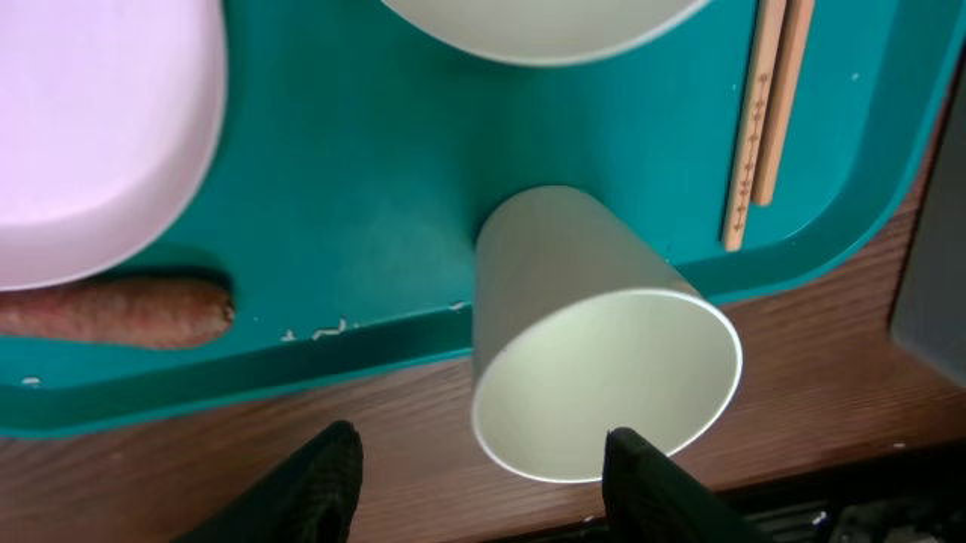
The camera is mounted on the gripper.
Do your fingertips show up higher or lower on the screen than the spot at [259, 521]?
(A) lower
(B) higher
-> (B)
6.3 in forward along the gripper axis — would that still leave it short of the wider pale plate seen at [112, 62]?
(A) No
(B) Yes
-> (A)
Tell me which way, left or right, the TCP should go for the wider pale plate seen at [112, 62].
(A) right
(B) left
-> (B)
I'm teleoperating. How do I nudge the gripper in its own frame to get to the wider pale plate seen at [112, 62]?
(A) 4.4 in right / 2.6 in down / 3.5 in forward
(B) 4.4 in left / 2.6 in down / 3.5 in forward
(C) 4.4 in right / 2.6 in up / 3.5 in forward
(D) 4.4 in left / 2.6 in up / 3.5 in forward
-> (D)
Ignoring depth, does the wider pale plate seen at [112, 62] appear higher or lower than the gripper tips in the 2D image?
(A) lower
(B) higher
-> (B)
